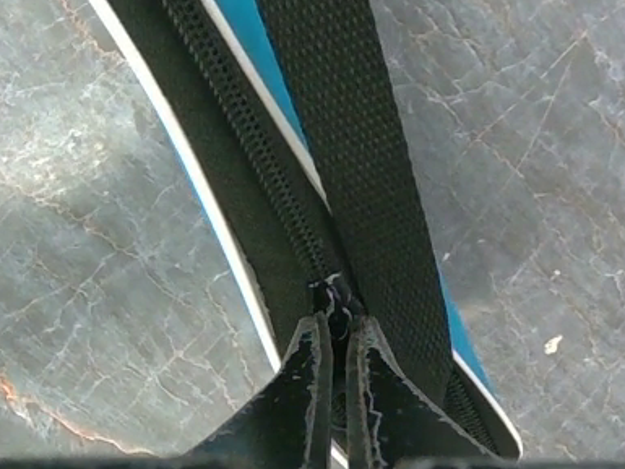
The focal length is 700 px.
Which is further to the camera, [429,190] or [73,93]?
[429,190]

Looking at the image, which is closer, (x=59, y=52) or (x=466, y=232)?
(x=59, y=52)

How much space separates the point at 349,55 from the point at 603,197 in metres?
0.21

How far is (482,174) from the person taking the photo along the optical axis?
11.33 inches

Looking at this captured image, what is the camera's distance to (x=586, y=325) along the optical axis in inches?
12.47

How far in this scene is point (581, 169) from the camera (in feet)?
0.97

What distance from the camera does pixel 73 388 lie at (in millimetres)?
281

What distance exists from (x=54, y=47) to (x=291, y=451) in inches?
8.26

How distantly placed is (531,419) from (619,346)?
0.178 feet

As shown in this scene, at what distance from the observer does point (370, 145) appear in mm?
138

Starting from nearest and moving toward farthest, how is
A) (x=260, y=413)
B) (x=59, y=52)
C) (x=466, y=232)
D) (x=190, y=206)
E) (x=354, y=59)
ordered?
(x=260, y=413) < (x=354, y=59) < (x=59, y=52) < (x=190, y=206) < (x=466, y=232)

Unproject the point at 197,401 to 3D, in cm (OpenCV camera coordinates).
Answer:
(-4.7, 6.9, 29.2)

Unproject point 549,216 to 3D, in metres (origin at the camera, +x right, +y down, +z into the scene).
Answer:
(0.103, -0.008, 0.298)

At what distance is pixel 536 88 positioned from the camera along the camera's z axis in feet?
0.93

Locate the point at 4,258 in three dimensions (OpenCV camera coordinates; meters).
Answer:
(-0.113, 0.009, 0.263)

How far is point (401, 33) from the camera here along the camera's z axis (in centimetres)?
26.7

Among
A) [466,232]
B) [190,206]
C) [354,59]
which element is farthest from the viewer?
[466,232]

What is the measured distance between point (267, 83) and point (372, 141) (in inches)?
0.93

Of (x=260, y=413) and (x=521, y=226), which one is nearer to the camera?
(x=260, y=413)

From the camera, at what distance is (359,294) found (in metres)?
0.14

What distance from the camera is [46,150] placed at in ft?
0.84

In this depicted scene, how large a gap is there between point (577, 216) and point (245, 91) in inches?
8.26

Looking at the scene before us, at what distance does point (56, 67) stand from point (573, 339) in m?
0.24
